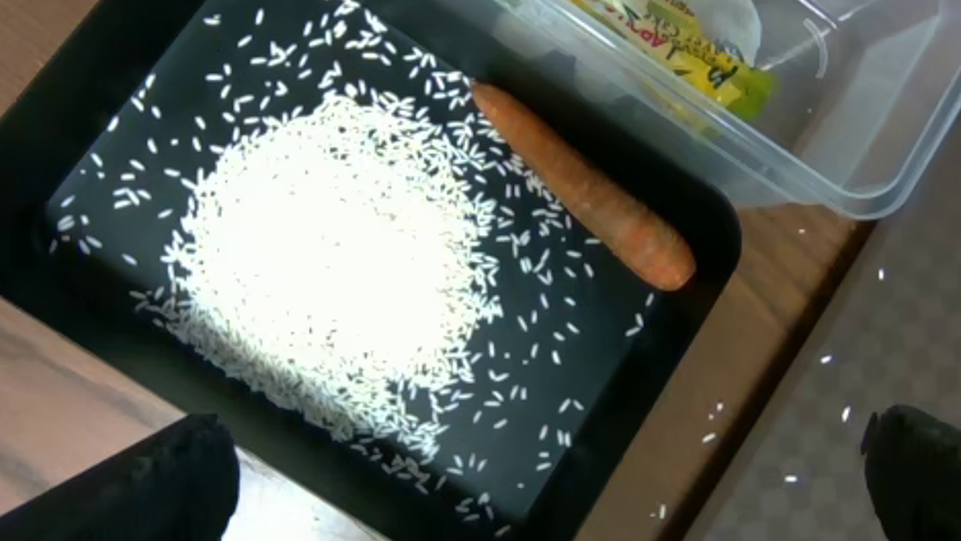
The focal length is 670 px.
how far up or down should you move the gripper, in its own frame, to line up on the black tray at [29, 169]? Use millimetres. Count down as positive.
31

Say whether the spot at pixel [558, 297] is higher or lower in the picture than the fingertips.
Higher

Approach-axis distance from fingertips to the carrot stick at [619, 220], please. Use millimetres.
189

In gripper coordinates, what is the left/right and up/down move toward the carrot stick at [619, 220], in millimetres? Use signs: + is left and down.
(-32, 60)

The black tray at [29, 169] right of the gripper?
No

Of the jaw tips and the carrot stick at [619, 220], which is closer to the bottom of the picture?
The jaw tips

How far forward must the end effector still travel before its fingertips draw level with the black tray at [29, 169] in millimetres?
177

